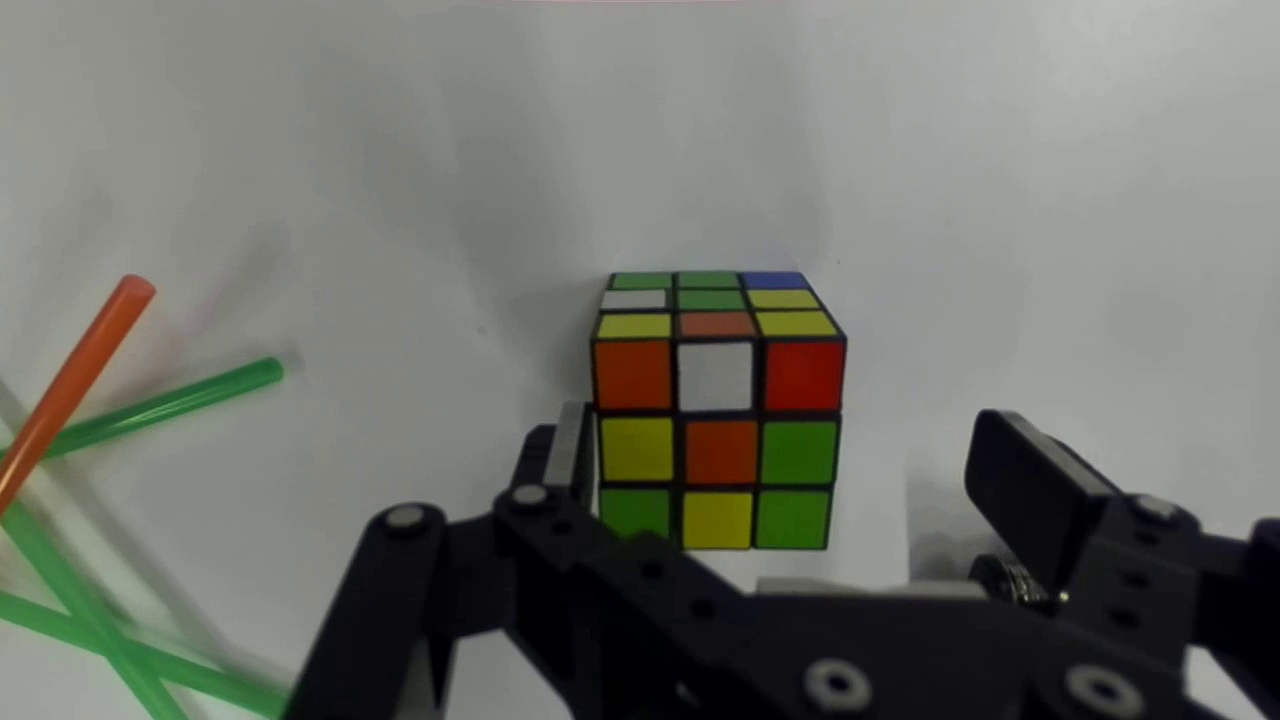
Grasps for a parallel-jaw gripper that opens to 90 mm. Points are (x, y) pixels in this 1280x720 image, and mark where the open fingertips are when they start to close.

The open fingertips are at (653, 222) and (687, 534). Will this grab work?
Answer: Yes

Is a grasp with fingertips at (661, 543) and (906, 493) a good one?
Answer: No

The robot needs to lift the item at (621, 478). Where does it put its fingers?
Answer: [[570, 393], [855, 392]]

